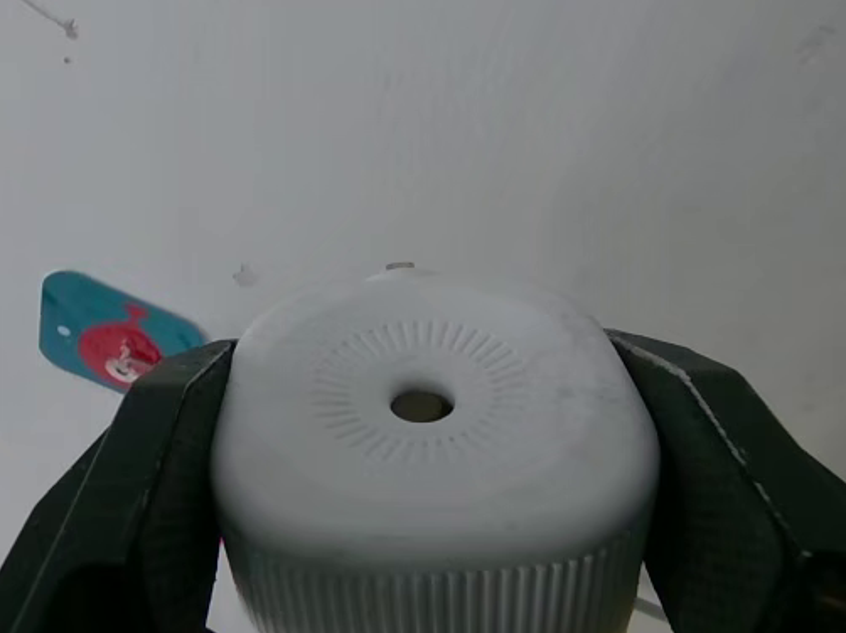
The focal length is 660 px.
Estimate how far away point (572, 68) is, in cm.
20.8
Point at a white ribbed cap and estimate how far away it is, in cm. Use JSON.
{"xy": [474, 532], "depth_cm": 6.6}
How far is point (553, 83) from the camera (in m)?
0.21
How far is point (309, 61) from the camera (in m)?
0.22
